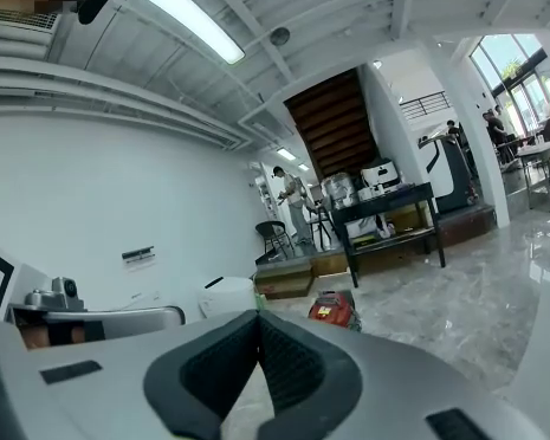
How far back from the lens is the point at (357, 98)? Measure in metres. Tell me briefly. The point at (357, 98) appears at a camera distance of 2.62 m.
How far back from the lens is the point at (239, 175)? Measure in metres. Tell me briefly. The point at (239, 175) appears at a camera distance of 3.38 m.
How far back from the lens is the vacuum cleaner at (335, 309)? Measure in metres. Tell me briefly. The vacuum cleaner at (335, 309) appears at a camera distance of 0.86 m.
